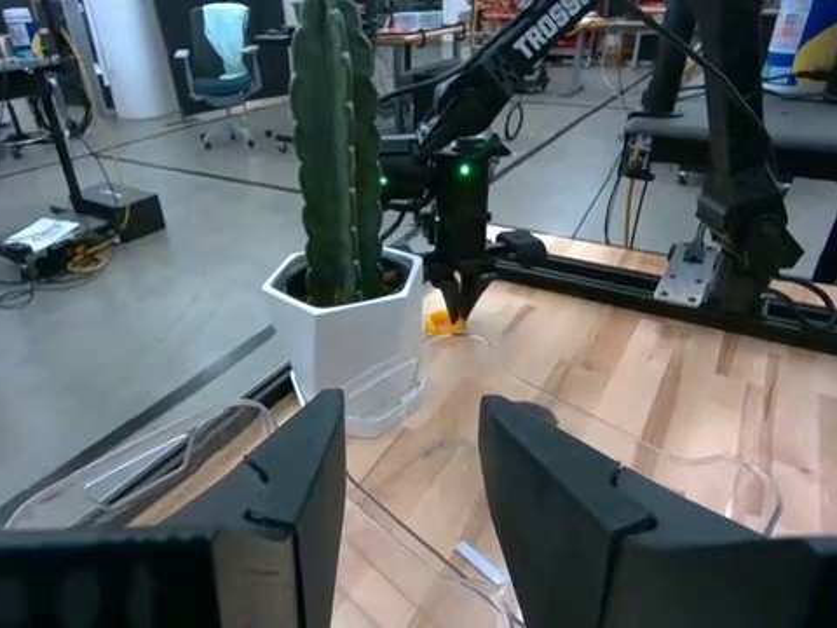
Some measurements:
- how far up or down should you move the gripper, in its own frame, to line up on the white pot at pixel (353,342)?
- down 4.8 inches
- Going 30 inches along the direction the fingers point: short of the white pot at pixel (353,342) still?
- no
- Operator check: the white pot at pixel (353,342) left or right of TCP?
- left
